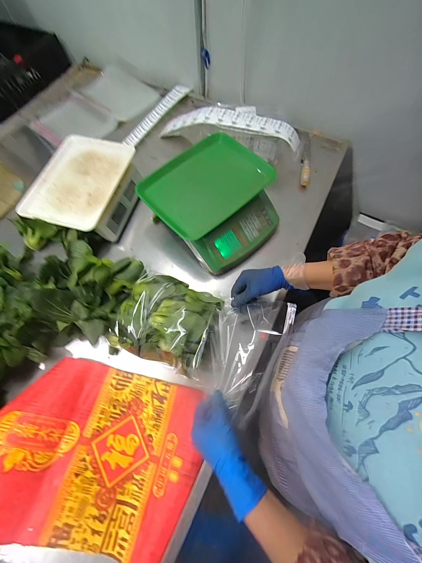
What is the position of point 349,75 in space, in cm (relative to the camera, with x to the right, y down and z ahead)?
(37.3, -55.5, 61.3)

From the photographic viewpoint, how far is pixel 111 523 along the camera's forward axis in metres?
0.396

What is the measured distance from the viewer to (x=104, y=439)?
43.9 cm

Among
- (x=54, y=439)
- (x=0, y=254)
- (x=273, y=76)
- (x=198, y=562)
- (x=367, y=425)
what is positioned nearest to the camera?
(x=367, y=425)

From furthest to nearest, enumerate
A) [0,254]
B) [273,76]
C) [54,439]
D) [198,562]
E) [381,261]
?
1. [198,562]
2. [273,76]
3. [0,254]
4. [54,439]
5. [381,261]

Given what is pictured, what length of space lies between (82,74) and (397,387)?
1.363m

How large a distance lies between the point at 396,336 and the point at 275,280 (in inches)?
9.47

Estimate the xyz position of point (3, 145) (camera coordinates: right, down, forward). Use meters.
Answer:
(-0.825, -0.542, 0.906)

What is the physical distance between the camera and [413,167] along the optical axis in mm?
738

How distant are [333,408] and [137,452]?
0.395 metres

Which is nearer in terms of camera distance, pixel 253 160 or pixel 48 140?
pixel 253 160

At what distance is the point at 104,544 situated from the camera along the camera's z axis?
38.4 cm

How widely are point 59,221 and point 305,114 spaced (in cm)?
87.3

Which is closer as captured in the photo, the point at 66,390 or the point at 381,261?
the point at 381,261

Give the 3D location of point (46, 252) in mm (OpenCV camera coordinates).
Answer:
(-449, -80, 621)

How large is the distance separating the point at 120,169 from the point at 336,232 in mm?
888

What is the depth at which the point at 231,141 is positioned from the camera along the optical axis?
1.892ft

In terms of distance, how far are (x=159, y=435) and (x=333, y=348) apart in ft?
1.256

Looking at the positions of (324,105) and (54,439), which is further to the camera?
(324,105)

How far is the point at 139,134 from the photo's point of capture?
764mm

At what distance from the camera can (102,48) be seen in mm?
876

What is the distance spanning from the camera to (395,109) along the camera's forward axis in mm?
594

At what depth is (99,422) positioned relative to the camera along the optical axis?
45.1cm
